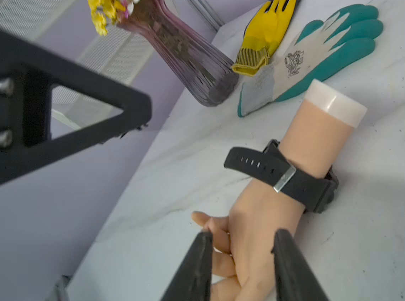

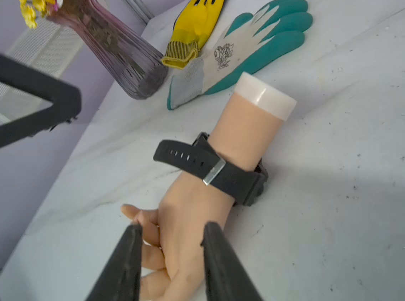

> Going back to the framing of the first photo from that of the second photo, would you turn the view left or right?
left
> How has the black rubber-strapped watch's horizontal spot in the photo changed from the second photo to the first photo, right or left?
right
